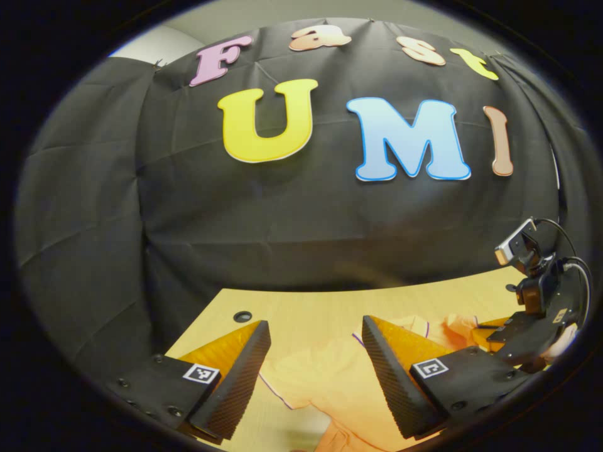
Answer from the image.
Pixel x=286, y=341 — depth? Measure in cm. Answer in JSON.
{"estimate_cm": 42.0}
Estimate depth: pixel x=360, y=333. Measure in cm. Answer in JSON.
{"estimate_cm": 41.3}
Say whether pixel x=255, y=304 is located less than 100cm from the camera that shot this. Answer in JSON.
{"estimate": true}
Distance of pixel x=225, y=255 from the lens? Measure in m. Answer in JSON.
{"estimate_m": 0.694}
